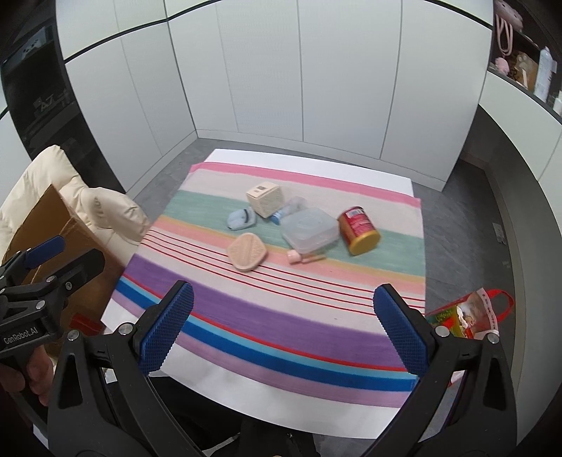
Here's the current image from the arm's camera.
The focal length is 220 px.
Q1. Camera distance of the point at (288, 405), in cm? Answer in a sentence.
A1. The point at (288, 405) is at a depth of 21.1 centimetres.

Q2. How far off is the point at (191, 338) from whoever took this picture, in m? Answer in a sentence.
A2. The distance from the camera to the point at (191, 338) is 0.277 metres.

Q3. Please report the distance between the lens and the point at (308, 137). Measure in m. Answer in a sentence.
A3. Measured from the camera, the point at (308, 137) is 1.206 metres away.

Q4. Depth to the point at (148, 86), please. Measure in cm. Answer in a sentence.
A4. The distance from the camera to the point at (148, 86) is 96.8 centimetres.

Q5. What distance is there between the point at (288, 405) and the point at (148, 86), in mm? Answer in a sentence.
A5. distance from the point at (288, 405) to the point at (148, 86) is roughly 1575 millimetres

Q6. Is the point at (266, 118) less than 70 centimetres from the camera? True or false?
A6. False

